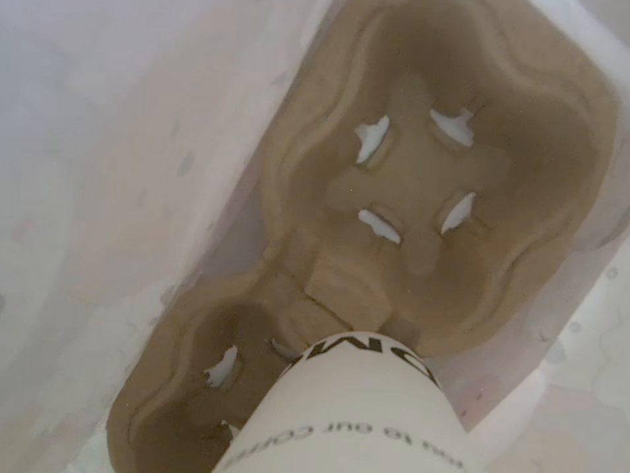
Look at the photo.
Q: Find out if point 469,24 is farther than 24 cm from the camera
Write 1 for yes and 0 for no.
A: 0
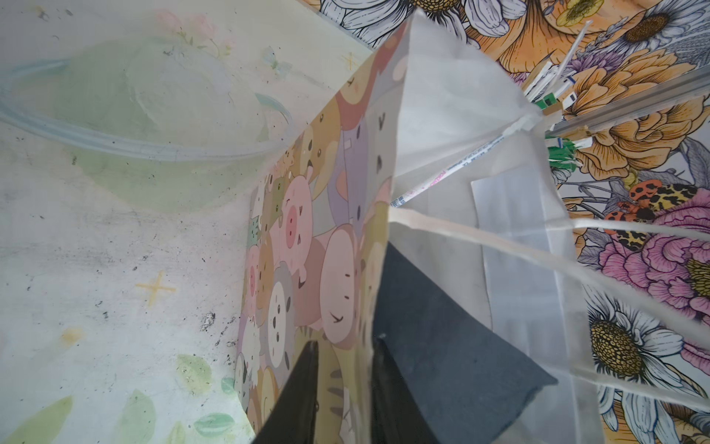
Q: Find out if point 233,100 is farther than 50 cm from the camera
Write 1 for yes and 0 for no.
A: 0
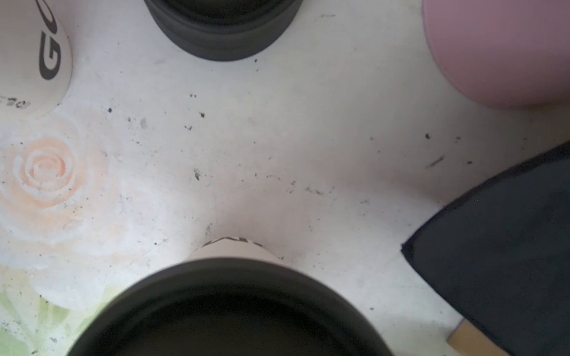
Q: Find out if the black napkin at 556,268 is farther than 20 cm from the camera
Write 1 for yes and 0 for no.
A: 0
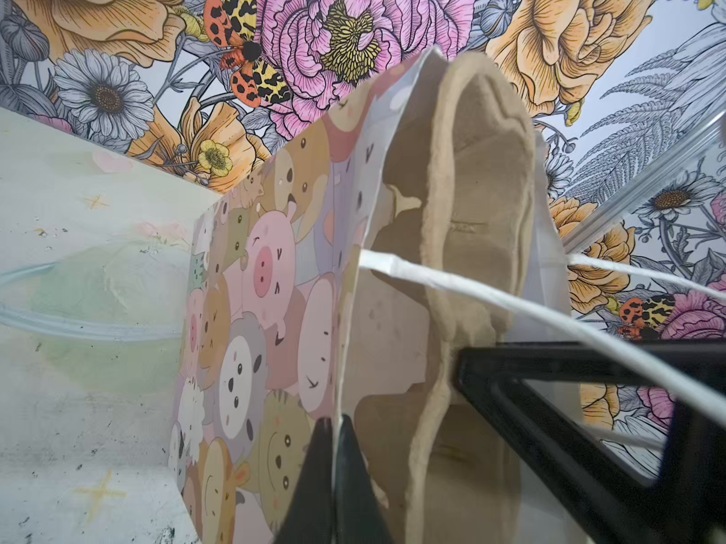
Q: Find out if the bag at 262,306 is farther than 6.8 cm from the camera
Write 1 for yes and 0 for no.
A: 1
